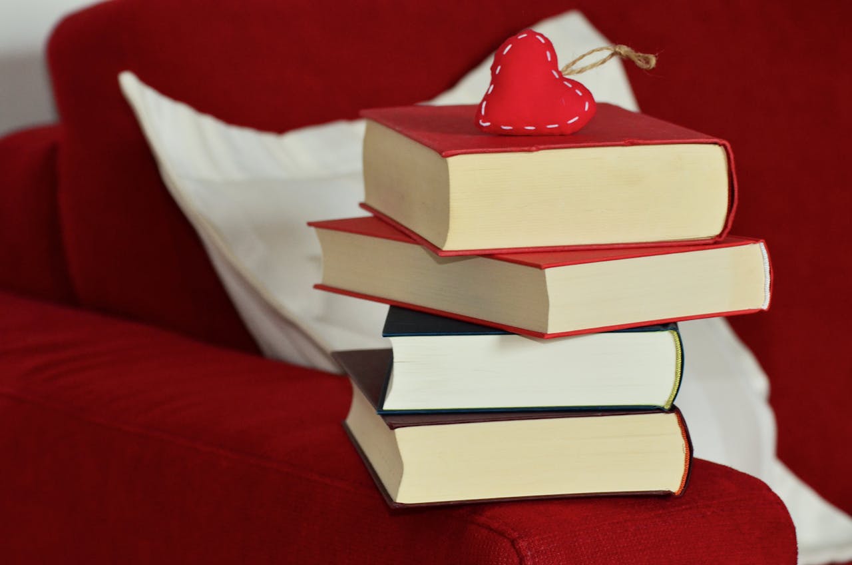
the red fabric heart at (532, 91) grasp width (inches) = 2.1
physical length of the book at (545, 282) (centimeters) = 21.3
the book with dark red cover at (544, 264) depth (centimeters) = 64.4
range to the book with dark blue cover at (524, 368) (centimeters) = 67.4
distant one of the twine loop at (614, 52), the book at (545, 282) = twine loop
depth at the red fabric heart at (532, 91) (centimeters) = 70.4
